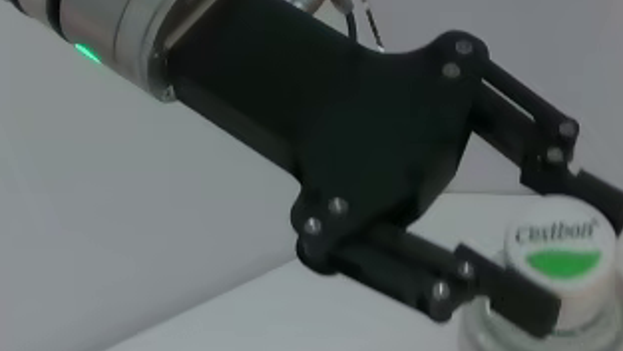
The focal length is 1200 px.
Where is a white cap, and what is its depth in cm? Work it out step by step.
Pixel: (562, 244)
Endpoints: (532, 205), (602, 305)
Span in the image = sqrt((602 - 532)**2 + (305 - 205)**2) = 122 px
Actual span ~ 4.0 cm
Depth = focal length * actual span / span in the image = 1200 * 4.0 / 122 = 39.3 cm
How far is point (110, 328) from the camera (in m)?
0.940
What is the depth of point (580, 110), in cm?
85.4
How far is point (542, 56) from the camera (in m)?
0.868
